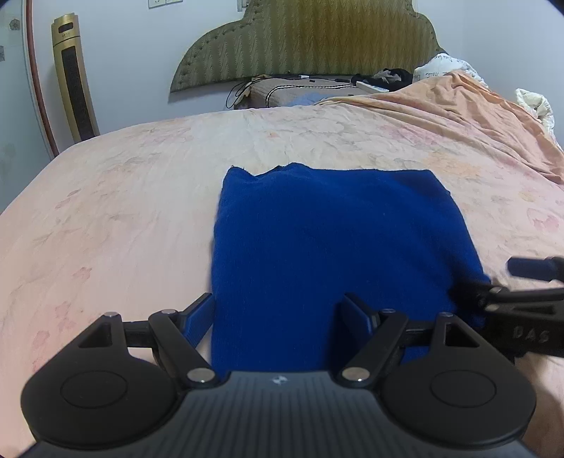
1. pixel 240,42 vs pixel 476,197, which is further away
Pixel 240,42 is more distant.
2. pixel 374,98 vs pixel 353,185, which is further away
Pixel 374,98 is more distant.
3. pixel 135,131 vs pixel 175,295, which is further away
Pixel 135,131 is more distant.
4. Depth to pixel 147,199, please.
Roughly 0.299m from the viewpoint.
